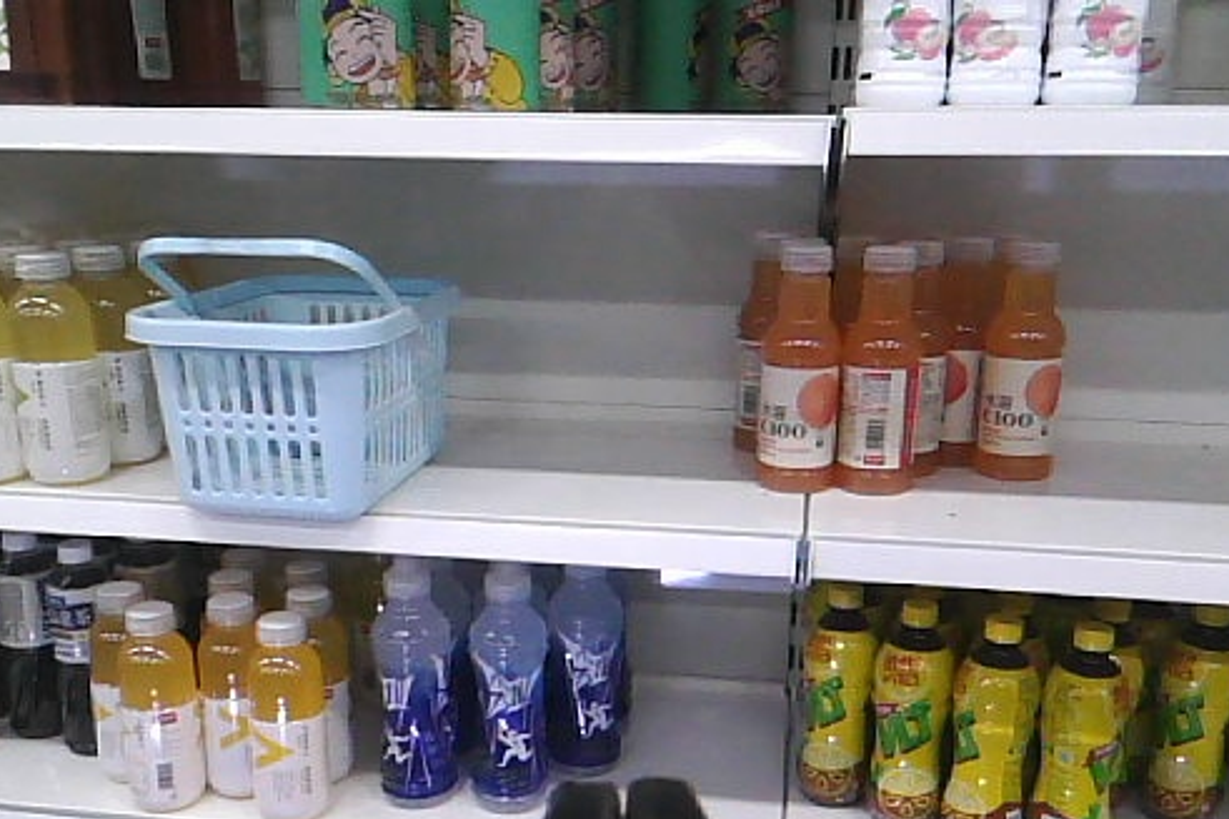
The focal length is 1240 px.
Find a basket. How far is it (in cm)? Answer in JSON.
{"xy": [301, 381], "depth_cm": 89.8}
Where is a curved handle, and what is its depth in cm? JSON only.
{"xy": [161, 249], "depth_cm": 89.1}
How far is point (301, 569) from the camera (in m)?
1.163
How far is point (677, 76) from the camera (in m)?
1.092
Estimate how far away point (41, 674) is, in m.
1.223
